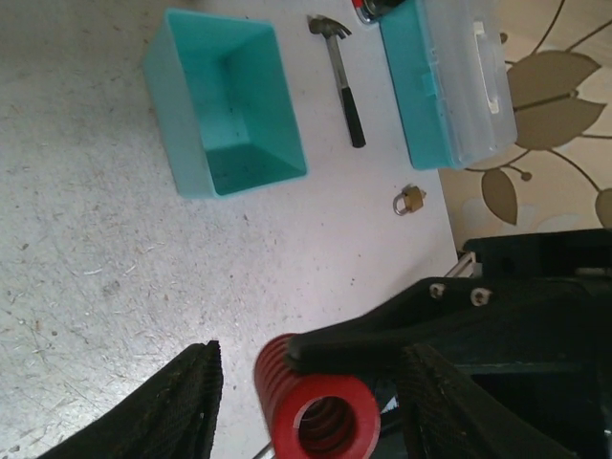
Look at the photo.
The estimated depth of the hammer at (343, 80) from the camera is 50 centimetres.
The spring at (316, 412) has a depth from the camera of 11 centimetres.
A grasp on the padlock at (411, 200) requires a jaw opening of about 4 centimetres.
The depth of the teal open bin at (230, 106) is 38 centimetres.
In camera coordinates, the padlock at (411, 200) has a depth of 60 centimetres.
